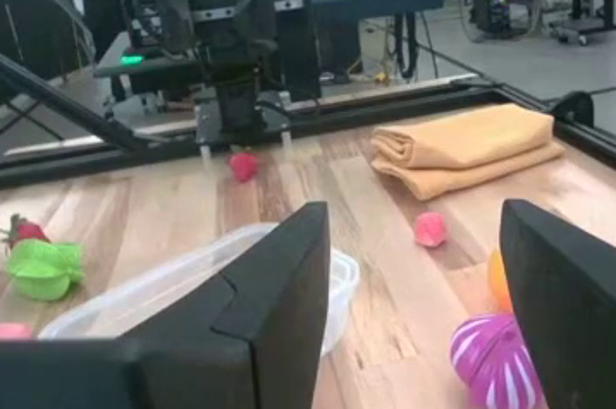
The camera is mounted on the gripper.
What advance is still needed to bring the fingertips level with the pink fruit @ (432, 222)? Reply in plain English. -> Counting only the direction the gripper points, the pink fruit @ (432, 222) is ahead of the jaw tips by 31.8 cm.
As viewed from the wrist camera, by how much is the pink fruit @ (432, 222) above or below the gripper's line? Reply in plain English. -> The gripper's vertical error to the pink fruit @ (432, 222), expressed in its own frame, is 18.7 cm down.
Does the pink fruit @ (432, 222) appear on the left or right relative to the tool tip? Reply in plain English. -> Compared with the jaws, the pink fruit @ (432, 222) is off to the right.
